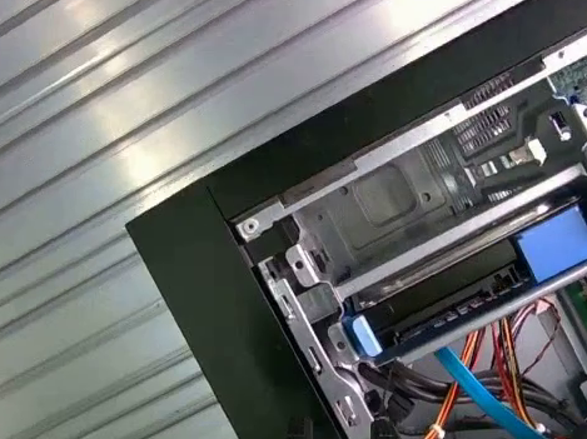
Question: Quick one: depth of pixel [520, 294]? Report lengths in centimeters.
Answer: 19.9 cm or so.

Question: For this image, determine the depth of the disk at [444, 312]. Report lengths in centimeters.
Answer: 20.4 cm from the camera.

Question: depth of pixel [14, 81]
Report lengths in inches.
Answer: 15.4 in or so.

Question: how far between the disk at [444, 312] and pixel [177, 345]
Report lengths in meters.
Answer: roughly 0.234 m

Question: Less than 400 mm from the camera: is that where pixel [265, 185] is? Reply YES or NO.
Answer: YES

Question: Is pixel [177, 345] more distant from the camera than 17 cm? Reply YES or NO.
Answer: YES

